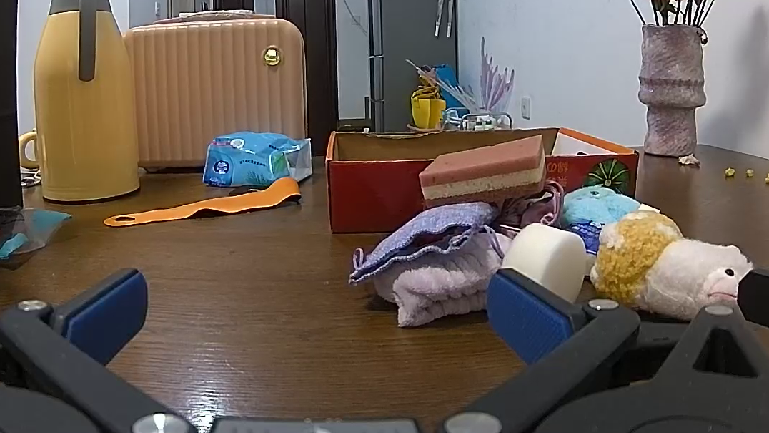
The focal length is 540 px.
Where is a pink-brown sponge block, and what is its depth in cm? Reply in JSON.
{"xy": [498, 172], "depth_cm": 39.7}
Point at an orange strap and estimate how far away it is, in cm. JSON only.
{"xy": [284, 189], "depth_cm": 64.8}
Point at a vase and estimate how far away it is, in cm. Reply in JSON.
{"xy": [672, 95], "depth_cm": 79.3}
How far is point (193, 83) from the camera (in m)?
0.805
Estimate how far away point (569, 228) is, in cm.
40.0
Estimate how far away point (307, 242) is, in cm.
48.5
